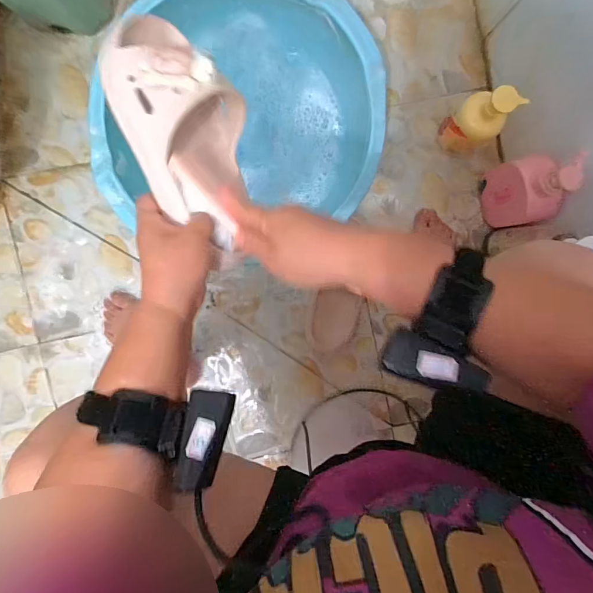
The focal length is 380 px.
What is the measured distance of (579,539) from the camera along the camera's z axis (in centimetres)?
17.5

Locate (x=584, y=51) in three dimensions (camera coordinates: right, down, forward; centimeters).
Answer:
(38.3, -32.6, 46.3)

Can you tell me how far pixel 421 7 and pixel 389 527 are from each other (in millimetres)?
818

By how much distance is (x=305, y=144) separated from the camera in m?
0.658

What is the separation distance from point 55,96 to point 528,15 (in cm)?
80.3

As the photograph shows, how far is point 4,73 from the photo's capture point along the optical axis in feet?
2.195

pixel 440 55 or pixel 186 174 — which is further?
pixel 440 55

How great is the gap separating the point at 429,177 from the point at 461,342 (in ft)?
1.750

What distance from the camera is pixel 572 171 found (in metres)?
0.526

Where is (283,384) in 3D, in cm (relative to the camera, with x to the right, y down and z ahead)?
(-2.2, 16.5, 75.5)

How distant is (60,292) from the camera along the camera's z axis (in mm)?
717

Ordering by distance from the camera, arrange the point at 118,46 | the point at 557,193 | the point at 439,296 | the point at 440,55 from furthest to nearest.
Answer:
the point at 440,55 > the point at 557,193 > the point at 118,46 > the point at 439,296

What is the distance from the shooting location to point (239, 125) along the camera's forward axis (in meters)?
0.377

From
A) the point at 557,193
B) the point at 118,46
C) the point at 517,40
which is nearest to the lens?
the point at 118,46

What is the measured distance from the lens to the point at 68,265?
72.0 cm

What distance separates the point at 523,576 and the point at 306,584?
0.334 feet

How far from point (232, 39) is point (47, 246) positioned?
19.13 inches

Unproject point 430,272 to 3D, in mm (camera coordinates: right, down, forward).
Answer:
(92, -17, 253)

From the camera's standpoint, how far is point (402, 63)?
0.682 metres

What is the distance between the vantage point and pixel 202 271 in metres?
0.332

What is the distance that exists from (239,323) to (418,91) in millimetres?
558

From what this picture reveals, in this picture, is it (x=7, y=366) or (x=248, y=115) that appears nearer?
(x=248, y=115)

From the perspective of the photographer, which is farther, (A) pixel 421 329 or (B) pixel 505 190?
(B) pixel 505 190
